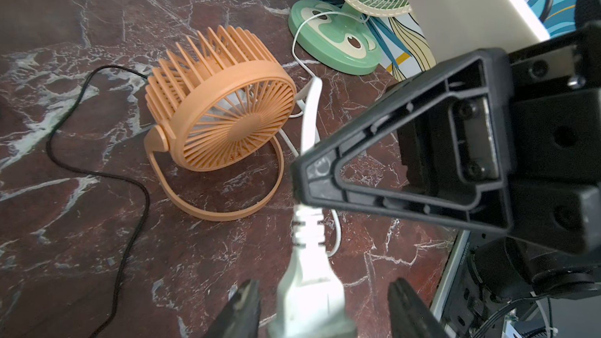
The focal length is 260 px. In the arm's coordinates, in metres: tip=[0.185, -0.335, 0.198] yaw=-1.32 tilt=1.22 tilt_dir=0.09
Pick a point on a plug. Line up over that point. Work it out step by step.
Plug: at (310, 316)
Spot straight below the gripper: (322, 289)
Error right in the picture ≈ -0.007 m
Error up in the picture ≈ -0.010 m
Picture right, in the arm's axes = (cos(yaw), sin(yaw)) = (cos(-1.32), sin(-1.32)) = (0.248, -0.969)
Picture up, in the arm's axes = (-sin(yaw), cos(yaw)) = (0.969, 0.248)
Move = error right * picture right + error up * picture up = -0.007 * (0.248, -0.969) + (-0.010) * (0.969, 0.248) = (-0.011, 0.004) m
New position = tip + move = (0.185, -0.335) + (-0.011, 0.004) = (0.174, -0.331) m
Length of the move = sqrt((-0.011)^2 + 0.004^2) = 0.012 m
Lined up to begin with (within 0.02 m)? 0.012 < 0.02, so yes
